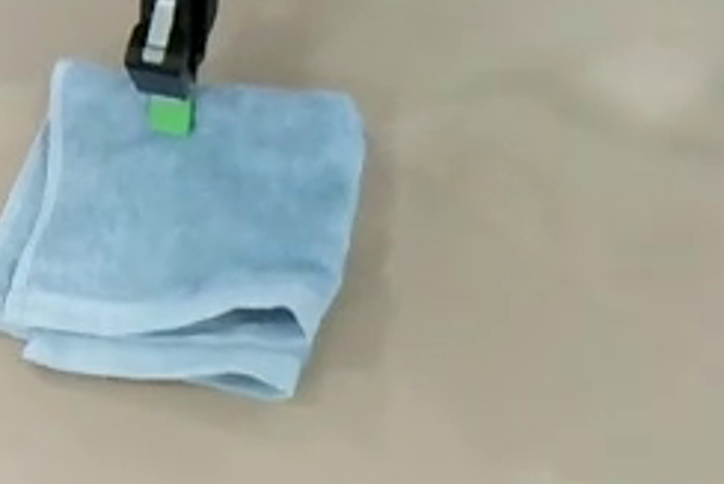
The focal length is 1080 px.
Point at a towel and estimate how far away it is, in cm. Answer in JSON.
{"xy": [152, 256], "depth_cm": 57.1}
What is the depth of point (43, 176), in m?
0.599
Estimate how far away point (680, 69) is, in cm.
63.6
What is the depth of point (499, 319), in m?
0.562
